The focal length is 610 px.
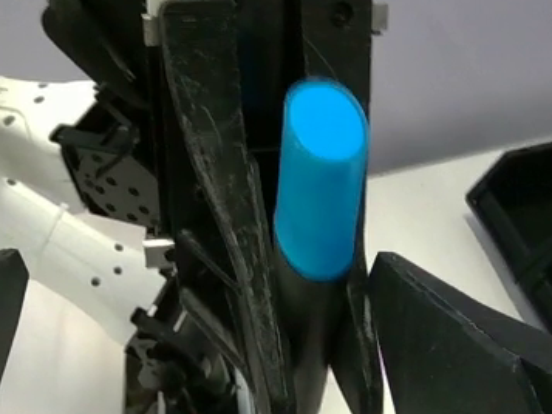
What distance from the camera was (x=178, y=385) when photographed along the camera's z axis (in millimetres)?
486

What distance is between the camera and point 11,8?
0.587 m

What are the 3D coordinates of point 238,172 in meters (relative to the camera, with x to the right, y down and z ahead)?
(-0.010, -0.009, 0.162)

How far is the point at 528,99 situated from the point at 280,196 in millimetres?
717

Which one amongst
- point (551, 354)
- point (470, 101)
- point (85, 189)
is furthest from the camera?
point (470, 101)

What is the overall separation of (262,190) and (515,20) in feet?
2.024

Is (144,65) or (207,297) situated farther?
(144,65)

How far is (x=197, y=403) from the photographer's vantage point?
53.7cm

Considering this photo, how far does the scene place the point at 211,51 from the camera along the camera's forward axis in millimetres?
171

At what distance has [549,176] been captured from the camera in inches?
25.37

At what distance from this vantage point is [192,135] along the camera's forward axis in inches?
6.51

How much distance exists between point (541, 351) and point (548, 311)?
1.619ft

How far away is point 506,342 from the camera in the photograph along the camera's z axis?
0.092m

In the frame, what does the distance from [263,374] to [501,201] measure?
0.567 meters

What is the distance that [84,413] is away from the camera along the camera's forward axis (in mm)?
582

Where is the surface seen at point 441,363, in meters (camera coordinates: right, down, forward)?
(0.028, 0.026, 0.106)

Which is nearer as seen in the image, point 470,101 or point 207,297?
point 207,297

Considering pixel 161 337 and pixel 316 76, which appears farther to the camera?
pixel 161 337

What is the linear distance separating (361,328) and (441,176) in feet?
2.008

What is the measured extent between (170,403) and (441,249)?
1.035 ft

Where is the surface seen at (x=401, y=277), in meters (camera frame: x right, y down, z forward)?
(0.025, 0.014, 0.128)

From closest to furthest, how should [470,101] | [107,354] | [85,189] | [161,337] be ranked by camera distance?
[85,189] → [161,337] → [107,354] → [470,101]

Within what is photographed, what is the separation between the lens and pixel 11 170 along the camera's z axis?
1.191 feet
